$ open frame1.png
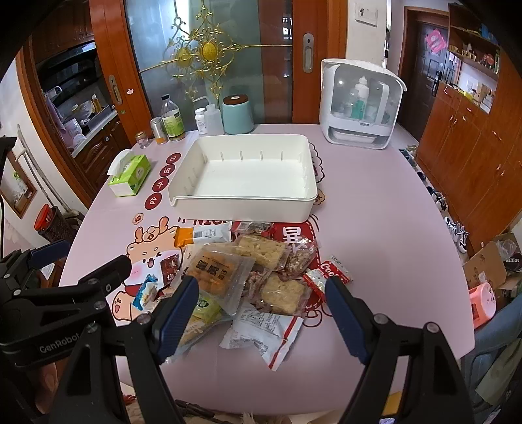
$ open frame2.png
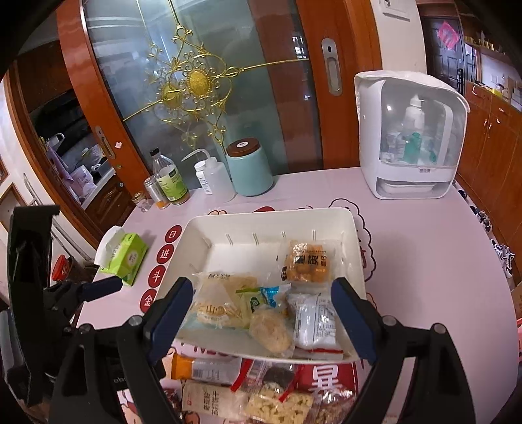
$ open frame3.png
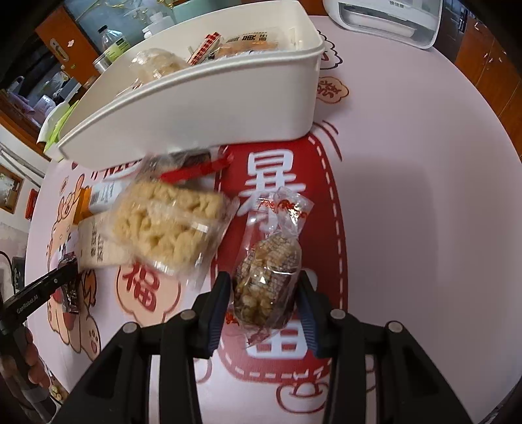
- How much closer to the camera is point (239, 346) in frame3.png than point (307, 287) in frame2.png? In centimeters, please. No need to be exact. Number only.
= 18
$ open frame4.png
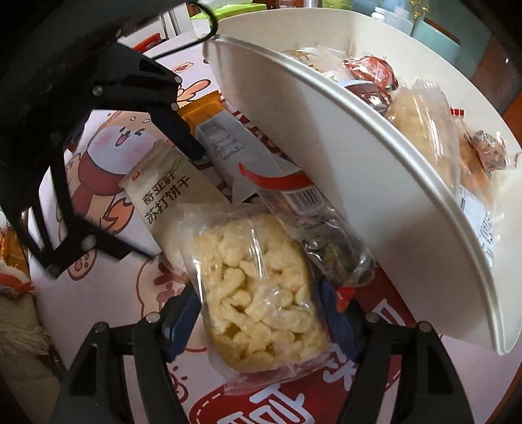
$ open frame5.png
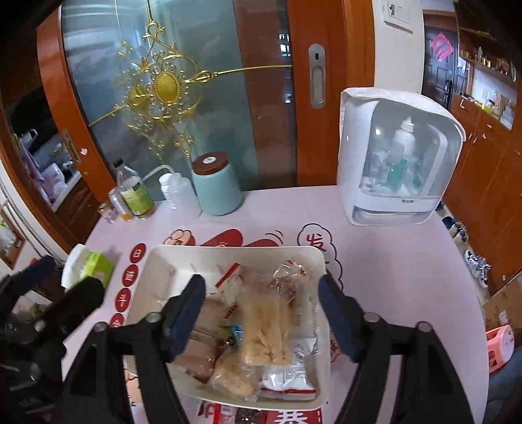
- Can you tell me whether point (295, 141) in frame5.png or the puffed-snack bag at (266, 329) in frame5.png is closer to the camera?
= puffed-snack bag at (266, 329) in frame5.png
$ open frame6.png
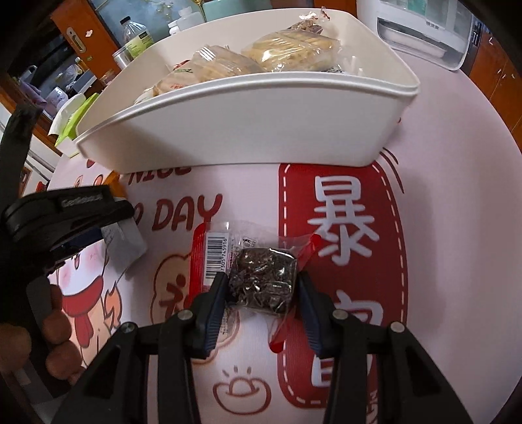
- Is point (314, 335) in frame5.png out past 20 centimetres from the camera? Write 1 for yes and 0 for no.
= 1
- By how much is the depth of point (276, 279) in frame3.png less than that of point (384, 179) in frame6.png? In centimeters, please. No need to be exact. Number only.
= 4
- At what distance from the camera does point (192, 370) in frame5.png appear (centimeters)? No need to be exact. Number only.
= 22
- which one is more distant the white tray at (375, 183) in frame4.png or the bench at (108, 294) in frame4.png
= bench
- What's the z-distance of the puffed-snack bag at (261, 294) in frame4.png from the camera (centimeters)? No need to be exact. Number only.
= 9
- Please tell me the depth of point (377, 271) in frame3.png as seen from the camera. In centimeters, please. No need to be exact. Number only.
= 12
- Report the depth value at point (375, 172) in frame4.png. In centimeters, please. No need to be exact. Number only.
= 7
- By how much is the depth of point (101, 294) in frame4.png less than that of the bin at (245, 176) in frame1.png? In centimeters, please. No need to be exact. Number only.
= 41
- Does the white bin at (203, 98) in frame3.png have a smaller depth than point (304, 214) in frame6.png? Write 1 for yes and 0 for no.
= 1
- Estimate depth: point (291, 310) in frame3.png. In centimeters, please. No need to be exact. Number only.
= 11
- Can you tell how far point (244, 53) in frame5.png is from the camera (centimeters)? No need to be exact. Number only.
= 32
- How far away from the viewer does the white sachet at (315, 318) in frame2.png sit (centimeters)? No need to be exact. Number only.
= 24
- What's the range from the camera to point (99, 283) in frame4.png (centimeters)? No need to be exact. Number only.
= 13
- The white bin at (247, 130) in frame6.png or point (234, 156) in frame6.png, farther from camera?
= point (234, 156) in frame6.png
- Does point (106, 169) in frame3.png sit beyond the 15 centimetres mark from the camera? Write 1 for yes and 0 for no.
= 1
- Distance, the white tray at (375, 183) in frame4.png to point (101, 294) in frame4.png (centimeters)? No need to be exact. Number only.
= 21
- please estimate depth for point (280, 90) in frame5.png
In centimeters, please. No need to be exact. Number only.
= 38
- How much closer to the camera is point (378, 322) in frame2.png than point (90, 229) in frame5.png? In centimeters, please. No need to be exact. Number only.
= 103
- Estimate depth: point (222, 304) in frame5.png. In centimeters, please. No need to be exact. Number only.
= 30
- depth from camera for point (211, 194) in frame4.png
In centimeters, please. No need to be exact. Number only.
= 13
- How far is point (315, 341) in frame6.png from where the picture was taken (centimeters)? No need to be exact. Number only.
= 7
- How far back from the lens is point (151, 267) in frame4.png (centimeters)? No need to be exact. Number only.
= 13
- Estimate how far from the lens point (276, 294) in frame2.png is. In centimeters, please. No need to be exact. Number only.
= 30
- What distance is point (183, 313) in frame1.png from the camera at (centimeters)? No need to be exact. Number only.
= 9
